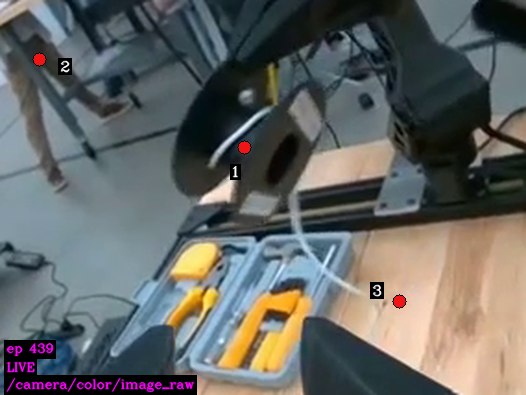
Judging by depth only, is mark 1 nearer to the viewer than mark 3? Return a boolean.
True
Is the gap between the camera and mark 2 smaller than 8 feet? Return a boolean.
False
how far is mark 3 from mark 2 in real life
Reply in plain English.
They're about 10.9 feet apart.
